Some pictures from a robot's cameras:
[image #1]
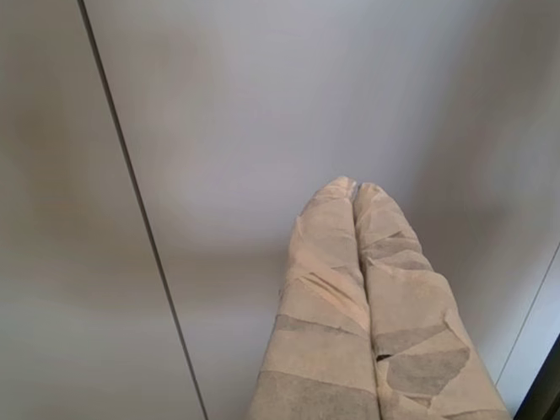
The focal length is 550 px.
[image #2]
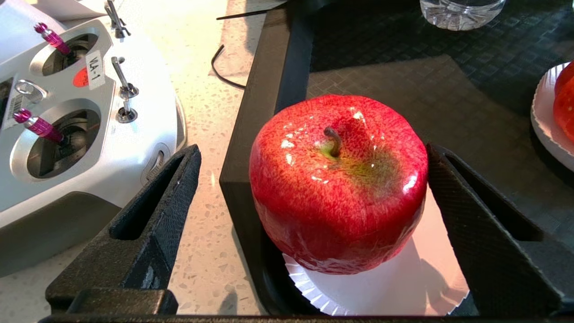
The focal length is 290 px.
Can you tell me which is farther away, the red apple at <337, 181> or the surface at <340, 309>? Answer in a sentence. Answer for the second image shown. Ranking the red apple at <337, 181> and the surface at <340, 309> by depth, the farther comes out as the surface at <340, 309>.
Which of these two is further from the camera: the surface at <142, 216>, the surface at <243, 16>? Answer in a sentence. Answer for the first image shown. Measured from the camera, the farther of the surface at <142, 216> and the surface at <243, 16> is the surface at <142, 216>.
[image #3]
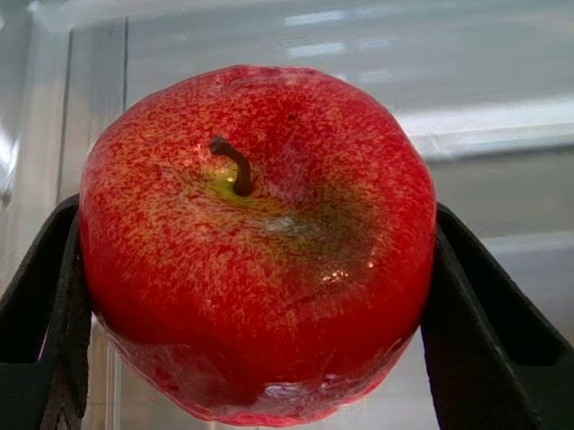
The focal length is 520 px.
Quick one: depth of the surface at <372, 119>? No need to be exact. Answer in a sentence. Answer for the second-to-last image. The estimated depth of the surface at <372, 119> from the camera is 0.12 m.
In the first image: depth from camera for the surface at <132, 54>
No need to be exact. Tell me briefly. The scene depth at the surface at <132, 54> is 0.41 m.
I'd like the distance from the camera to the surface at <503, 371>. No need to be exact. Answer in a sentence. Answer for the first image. From where the picture was taken, the surface at <503, 371> is about 0.82 m away.
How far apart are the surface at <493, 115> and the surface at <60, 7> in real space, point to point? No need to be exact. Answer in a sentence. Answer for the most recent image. The real-world distance between the surface at <493, 115> and the surface at <60, 7> is approximately 0.30 m.
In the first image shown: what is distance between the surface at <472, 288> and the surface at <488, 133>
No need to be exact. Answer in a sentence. As the crow flies, the surface at <472, 288> to the surface at <488, 133> is 0.24 m.
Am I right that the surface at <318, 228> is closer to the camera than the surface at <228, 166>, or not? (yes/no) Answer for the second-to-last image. Yes.
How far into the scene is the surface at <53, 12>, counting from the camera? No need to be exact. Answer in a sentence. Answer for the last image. Measured from the camera, the surface at <53, 12> is 0.34 m away.
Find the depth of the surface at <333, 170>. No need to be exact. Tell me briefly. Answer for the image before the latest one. The surface at <333, 170> sits 0.11 m from the camera.
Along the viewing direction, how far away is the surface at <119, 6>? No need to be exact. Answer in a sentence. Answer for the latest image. The camera is separated from the surface at <119, 6> by 0.35 m.
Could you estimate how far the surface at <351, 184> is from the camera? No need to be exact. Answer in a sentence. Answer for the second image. The photo places the surface at <351, 184> at a depth of 0.10 m.
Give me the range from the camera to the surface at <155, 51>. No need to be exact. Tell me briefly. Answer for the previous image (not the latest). The surface at <155, 51> sits 0.24 m from the camera.
